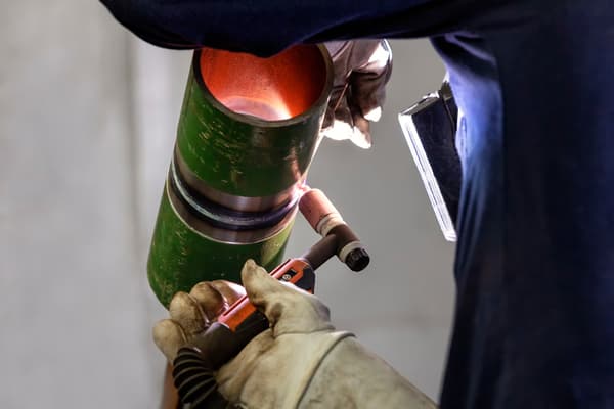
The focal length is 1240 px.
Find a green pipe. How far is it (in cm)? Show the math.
Position in the image: (237, 165)
Endpoints: (166, 306), (291, 48)
Size in pixels = sqrt((291 - 166)^2 + (306 - 48)^2) = 287 px
Physical size: about 24.5 cm
Depth = focal length * physical size / size in pixels = 1240 * 24.5 / 287 = 105.9 cm
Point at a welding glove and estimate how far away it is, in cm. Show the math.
Position in the image: (357, 89)
Endpoints: (347, 138), (365, 40)
Size in pixels = sqrt((365 - 347)^2 + (138 - 40)^2) = 100 px
Physical size: about 9.2 cm
Depth = focal length * physical size / size in pixels = 1240 * 9.2 / 100 = 114.1 cm
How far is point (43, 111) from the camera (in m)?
1.395
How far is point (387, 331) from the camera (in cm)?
130.8
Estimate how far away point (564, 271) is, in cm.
75.8
